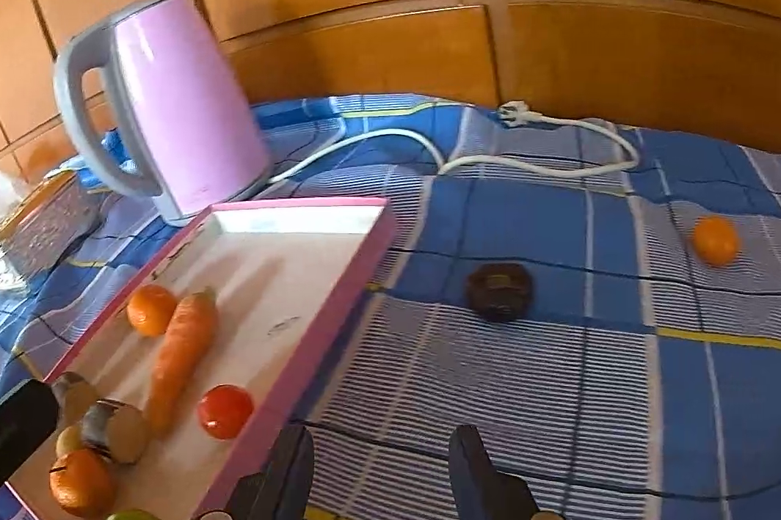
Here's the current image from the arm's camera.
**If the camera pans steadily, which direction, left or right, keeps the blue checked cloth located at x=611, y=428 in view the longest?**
Right.

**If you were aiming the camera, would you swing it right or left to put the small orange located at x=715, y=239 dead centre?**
Right.

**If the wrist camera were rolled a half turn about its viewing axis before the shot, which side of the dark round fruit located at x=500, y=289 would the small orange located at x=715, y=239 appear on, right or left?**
Left.

